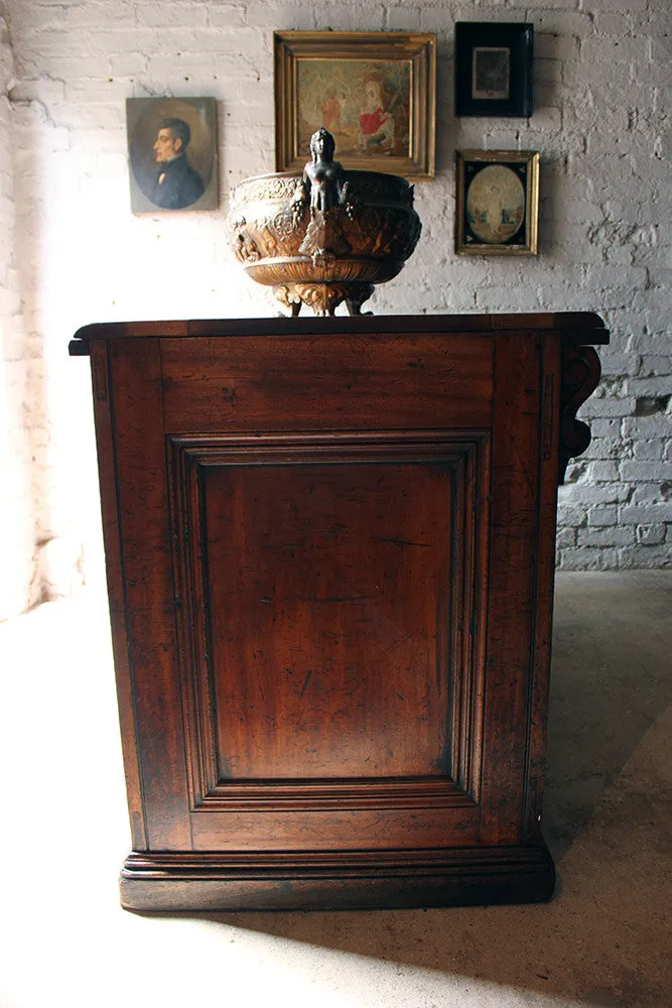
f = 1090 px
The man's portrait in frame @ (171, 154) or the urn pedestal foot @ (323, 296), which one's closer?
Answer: urn pedestal foot
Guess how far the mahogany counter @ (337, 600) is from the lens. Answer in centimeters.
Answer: 164.3
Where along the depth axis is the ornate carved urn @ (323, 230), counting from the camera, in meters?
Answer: 1.702
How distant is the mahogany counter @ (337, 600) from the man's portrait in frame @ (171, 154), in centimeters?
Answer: 206.9
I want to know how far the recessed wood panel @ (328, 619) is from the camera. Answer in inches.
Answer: 64.9
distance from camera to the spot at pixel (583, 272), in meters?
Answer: 3.410
